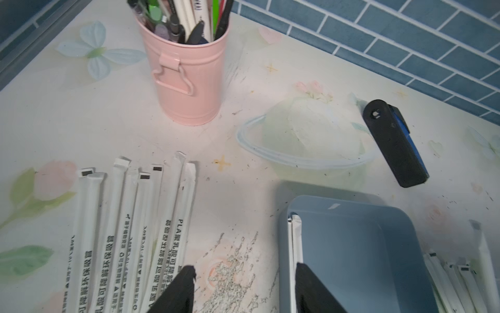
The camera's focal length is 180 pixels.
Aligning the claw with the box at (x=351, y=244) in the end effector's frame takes 15.3 cm to the right and 11.6 cm down.
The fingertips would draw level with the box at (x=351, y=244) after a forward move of 11.4 cm.
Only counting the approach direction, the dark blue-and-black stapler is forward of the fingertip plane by 23.5 cm.
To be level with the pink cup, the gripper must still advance 14.2 cm.
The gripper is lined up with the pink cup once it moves 5.8 cm to the left and 8.0 cm up.
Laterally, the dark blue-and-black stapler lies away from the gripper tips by 27.0 cm to the right.
